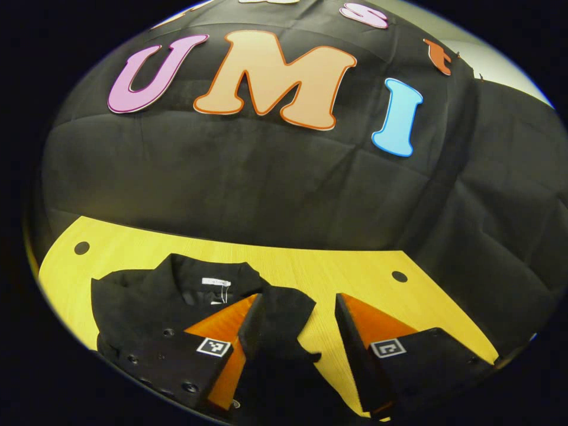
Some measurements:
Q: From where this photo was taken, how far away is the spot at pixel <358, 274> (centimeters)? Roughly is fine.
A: Close to 41 centimeters.
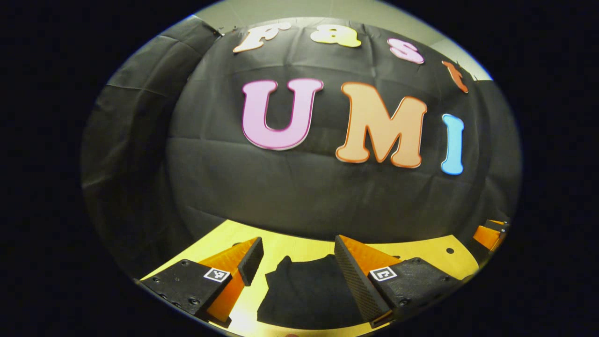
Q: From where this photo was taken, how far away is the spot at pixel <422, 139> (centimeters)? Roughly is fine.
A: Close to 38 centimeters.
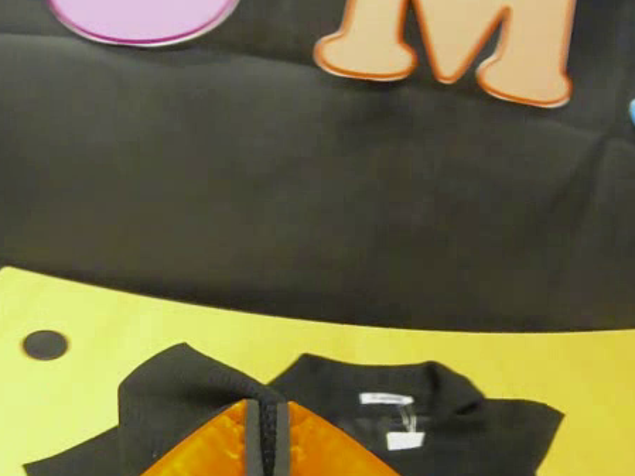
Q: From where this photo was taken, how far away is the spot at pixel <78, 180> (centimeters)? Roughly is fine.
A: Close to 49 centimeters.
